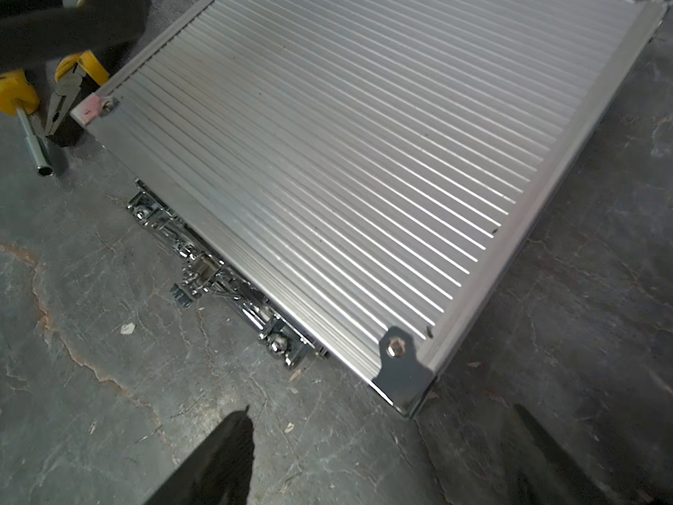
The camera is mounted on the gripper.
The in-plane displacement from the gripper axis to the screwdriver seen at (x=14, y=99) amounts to 268 mm to the left and 59 mm up.
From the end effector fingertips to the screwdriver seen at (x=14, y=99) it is 345 mm.
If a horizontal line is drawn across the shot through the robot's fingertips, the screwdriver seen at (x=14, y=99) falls above it.
